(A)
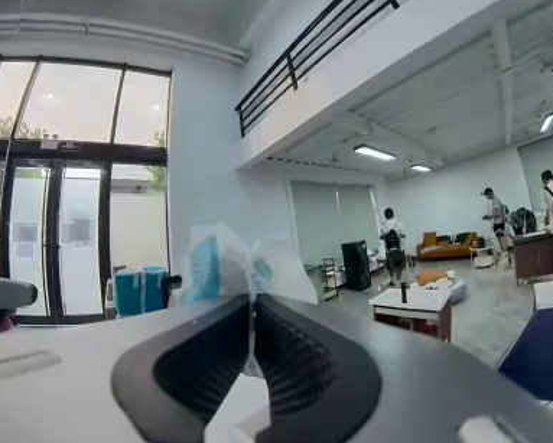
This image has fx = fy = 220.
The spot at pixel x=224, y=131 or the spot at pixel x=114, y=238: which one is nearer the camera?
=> Should be the spot at pixel x=114, y=238.
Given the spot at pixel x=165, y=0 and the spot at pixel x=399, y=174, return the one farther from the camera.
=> The spot at pixel x=399, y=174, I'd say.
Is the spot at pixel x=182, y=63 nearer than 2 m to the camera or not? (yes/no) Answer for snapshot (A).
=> No.
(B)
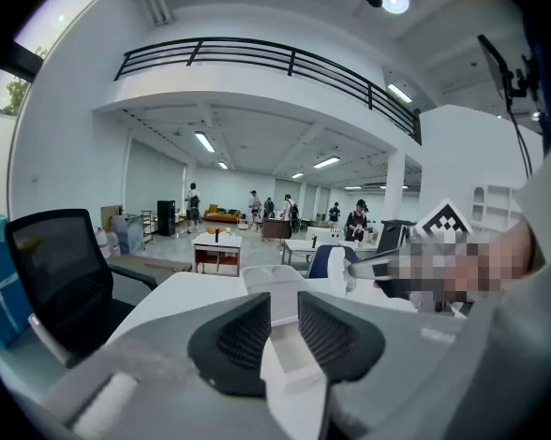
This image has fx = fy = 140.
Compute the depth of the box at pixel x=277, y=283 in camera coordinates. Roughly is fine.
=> Looks like 0.4 m.
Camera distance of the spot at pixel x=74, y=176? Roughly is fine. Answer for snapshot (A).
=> Roughly 2.5 m from the viewpoint.
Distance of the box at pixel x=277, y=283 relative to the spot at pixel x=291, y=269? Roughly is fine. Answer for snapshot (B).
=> I get 0.1 m.
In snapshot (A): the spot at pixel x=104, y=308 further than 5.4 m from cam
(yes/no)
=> No.
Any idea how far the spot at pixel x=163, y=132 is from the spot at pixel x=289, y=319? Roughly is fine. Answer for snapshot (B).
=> Looks like 4.6 m.
